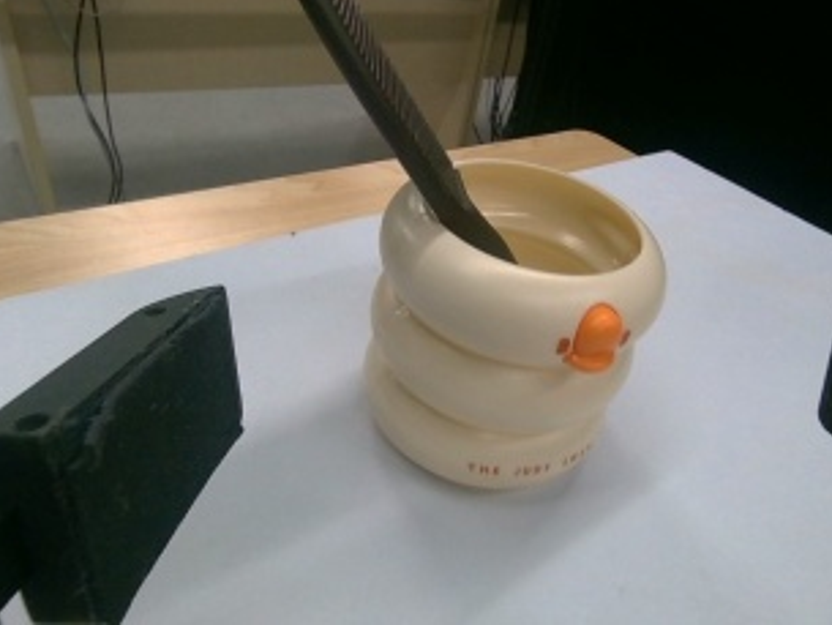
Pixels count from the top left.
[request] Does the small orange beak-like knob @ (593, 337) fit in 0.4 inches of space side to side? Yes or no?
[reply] No.
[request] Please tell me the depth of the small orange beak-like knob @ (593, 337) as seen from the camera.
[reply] Approx. 177 millimeters.
